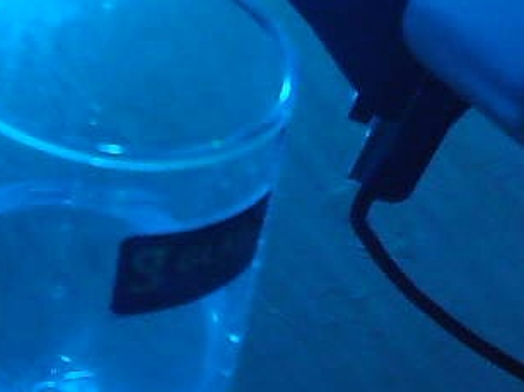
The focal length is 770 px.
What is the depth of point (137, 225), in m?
0.107
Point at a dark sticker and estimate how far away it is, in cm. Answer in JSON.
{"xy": [168, 270], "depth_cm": 11.0}
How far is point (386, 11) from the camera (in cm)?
16.4
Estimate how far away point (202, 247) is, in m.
0.110
